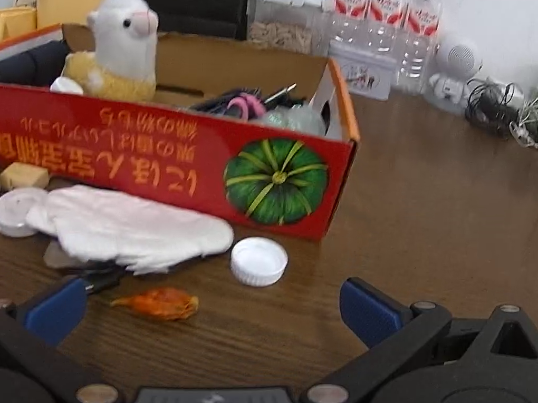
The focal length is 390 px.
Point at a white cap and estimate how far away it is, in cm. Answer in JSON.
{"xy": [260, 261], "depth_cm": 20.7}
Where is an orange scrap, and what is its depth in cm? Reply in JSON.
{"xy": [161, 303], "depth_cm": 17.2}
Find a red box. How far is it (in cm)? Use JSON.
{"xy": [161, 155], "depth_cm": 22.8}
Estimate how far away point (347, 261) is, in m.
0.227
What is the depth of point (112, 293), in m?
0.187
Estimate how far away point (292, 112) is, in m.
0.271
